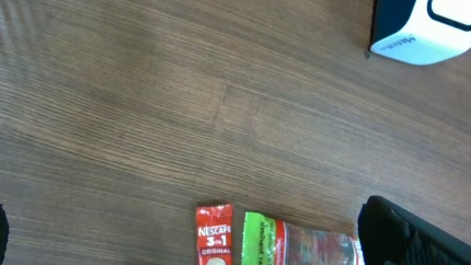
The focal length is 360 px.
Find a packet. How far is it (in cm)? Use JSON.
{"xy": [214, 216], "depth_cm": 31.5}
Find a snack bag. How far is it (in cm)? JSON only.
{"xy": [295, 255], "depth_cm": 33.7}
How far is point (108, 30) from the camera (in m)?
0.305
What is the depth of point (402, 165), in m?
0.387
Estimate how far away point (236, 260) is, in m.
0.319
